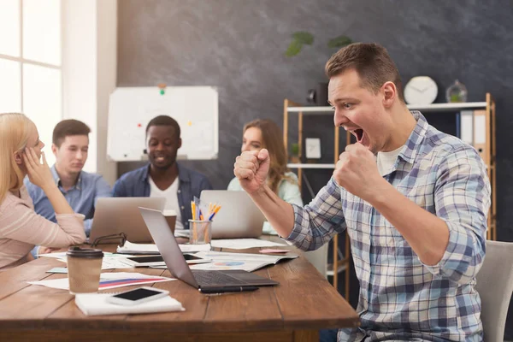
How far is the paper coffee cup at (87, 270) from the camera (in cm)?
127.9
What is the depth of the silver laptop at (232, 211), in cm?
252.1
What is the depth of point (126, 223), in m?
2.336
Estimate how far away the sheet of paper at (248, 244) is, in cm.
230.0
